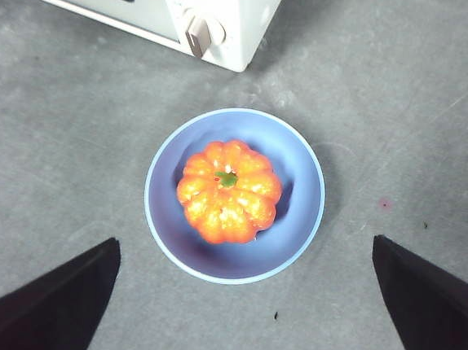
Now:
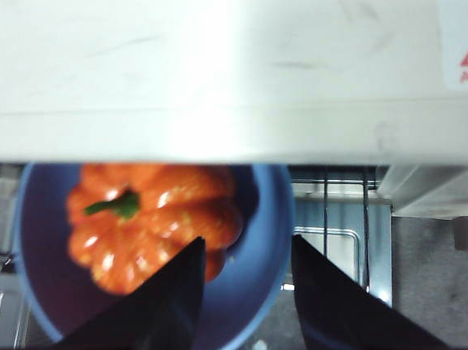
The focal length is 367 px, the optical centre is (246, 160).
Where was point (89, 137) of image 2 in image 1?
out of view
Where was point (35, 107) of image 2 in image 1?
out of view
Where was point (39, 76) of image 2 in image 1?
out of view
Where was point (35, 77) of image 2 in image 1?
out of view
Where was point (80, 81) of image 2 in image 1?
out of view
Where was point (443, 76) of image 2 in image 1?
out of view
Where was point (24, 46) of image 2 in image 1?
out of view
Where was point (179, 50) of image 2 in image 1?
out of view
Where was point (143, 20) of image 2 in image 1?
out of view
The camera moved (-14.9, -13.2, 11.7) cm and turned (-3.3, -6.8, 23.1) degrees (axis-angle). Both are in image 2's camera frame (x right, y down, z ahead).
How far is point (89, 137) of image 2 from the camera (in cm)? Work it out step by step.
Same point in image 1: out of view, so can't triangulate
Estimated depth ≈ 8.8 cm
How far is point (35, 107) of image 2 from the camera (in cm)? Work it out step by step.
Same point in image 1: out of view, so can't triangulate
Estimated depth ≈ 9.3 cm
